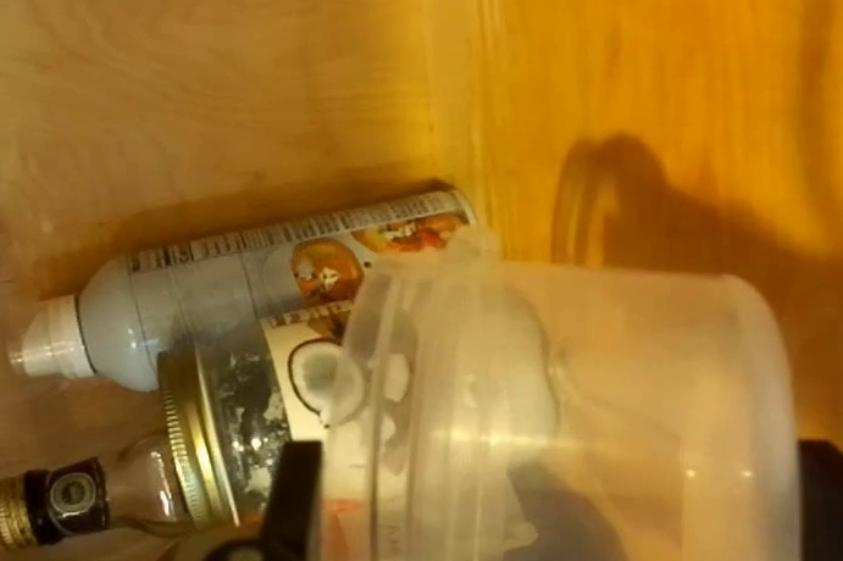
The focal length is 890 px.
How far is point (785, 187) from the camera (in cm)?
17.9
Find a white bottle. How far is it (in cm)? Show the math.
Location: (177, 292)
Endpoints: (26, 373), (413, 195)
Apparent span = √((413 − 26)² + (373 − 195)²) = 426 px
Real span ≈ 17.4 cm
Distance = focal length × real span / apparent span = 890 × 17.4 / 426 = 36.4 cm
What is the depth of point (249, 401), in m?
0.300
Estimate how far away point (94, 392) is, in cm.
41.9
